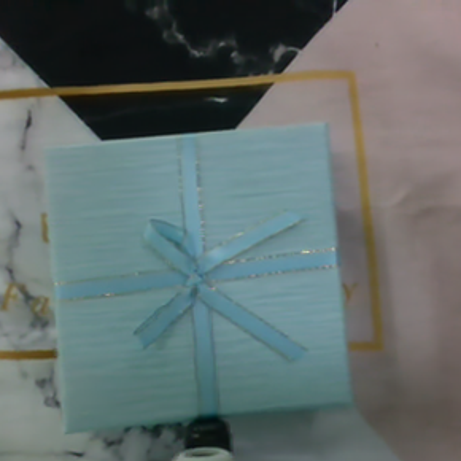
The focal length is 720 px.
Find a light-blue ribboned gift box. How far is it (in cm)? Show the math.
Location: (193, 215)
Opposite edges: (55, 290), (338, 264)
Apparent span = sqrt((338 - 55)^2 + (290 - 264)^2) = 284 px
Physical span: about 14.9 cm
Distance = focal length * physical span / apparent span = 720 * 14.9 / 284 = 37.8 cm
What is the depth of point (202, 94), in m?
0.45
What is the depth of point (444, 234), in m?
0.45
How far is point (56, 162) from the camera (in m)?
0.38
